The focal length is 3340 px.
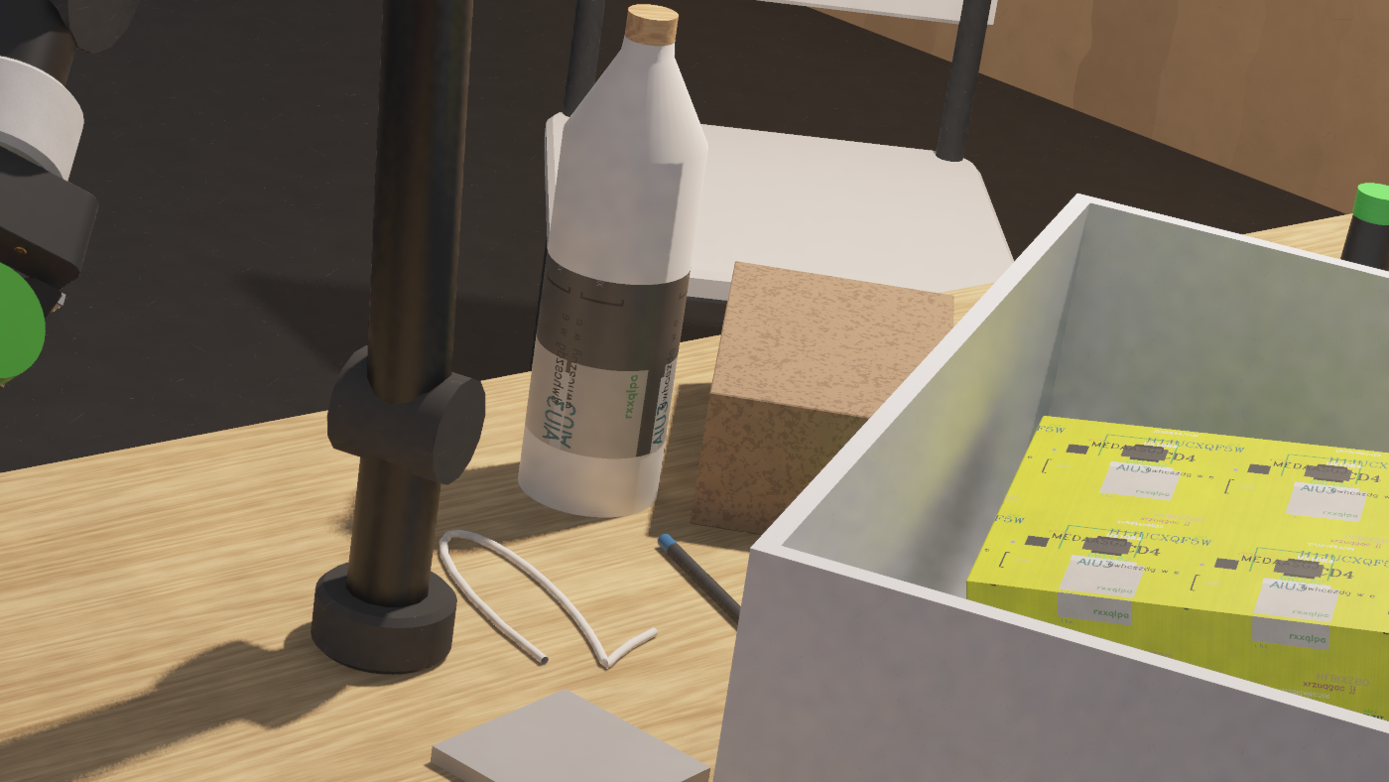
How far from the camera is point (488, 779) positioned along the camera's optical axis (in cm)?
172.5

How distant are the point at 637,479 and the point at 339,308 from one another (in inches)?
78.13

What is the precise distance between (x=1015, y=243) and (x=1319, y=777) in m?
3.091

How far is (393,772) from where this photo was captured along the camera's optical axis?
173.5 centimetres

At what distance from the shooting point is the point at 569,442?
6.673 ft

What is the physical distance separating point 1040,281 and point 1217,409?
17.3 centimetres

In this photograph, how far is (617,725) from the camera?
5.885ft

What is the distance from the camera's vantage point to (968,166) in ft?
11.006

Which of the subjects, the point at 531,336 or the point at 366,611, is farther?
the point at 531,336

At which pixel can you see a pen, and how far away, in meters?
(699,576), 1.979 meters

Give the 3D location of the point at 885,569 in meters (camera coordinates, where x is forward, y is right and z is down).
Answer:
(1.764, 0.101, 0.094)

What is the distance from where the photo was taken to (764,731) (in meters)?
1.559

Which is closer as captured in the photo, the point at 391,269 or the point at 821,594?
the point at 821,594

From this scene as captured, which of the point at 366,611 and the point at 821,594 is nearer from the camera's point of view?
the point at 821,594

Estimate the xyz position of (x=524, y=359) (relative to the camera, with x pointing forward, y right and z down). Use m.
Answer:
(3.925, -0.200, -0.037)

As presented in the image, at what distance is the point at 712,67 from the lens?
5067mm

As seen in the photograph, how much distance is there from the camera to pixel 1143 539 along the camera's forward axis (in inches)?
71.16

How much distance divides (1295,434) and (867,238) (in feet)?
3.626
